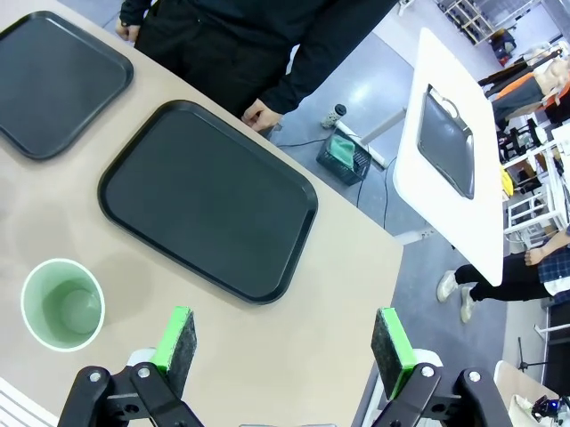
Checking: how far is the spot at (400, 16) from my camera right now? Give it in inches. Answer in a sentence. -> That's 134.4 in.
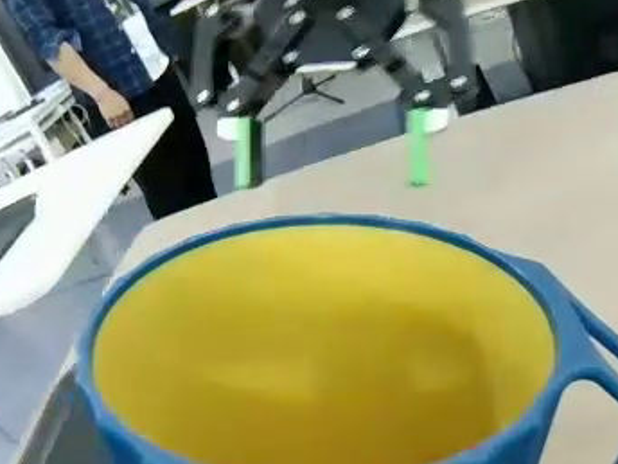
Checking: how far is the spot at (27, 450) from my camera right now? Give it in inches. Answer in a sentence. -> That's 18.7 in.
